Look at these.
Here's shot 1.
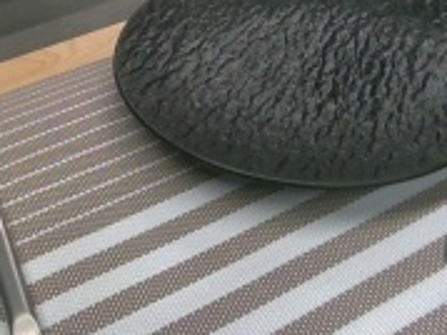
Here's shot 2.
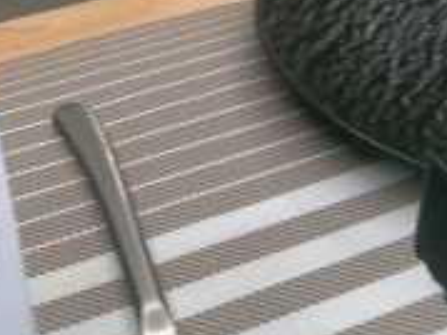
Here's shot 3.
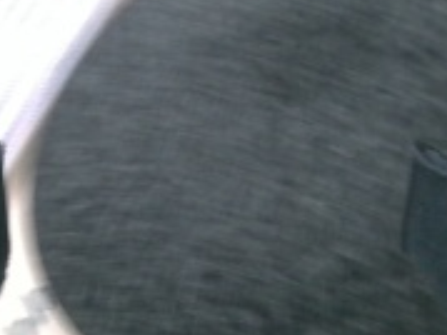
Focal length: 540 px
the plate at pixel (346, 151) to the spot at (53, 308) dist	12.3 centimeters
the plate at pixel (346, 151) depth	18.4 centimeters
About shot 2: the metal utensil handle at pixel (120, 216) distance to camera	20.5 centimeters
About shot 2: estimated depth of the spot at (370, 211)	21.7 centimeters
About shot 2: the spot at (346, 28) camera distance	26.3 centimeters
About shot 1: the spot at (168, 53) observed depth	30.8 centimeters
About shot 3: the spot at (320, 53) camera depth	20.8 centimeters
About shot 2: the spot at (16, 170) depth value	21.9 centimeters
